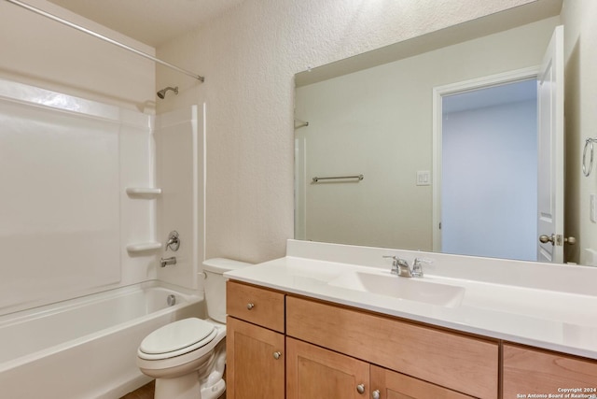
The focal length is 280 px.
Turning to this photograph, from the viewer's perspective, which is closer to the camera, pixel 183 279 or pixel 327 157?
pixel 327 157

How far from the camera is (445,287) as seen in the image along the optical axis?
3.55 ft

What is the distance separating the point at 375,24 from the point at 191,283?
2.12 meters

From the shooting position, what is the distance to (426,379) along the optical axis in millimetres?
773

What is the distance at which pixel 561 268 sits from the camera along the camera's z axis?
0.99 metres

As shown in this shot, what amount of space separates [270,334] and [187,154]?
159cm

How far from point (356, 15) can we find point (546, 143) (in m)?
1.05

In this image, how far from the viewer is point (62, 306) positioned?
1913mm

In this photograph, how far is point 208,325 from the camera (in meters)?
1.59

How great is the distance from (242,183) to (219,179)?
0.24m

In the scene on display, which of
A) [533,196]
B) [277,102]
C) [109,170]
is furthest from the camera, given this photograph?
[109,170]

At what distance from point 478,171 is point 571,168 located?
11.2 inches

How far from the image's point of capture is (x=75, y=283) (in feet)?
6.50

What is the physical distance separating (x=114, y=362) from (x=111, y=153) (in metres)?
1.47

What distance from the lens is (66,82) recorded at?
2023 mm

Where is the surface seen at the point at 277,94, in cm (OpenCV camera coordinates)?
(-13, -65, 172)

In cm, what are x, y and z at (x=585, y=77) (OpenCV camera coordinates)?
(100, -43, 97)

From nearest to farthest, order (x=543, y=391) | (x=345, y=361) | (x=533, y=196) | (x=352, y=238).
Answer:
(x=543, y=391) → (x=345, y=361) → (x=533, y=196) → (x=352, y=238)

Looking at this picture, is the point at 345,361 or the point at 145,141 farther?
the point at 145,141

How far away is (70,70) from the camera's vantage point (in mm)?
2041

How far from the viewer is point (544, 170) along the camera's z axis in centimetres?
105

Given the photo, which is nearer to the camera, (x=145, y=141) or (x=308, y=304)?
(x=308, y=304)

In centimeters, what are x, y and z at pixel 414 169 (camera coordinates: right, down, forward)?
(55, -14, 132)
